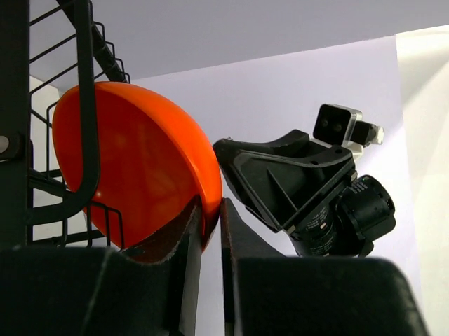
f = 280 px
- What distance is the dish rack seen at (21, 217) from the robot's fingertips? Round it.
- 8 centimeters, roughly.
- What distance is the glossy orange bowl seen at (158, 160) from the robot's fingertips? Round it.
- 6 centimeters, roughly.
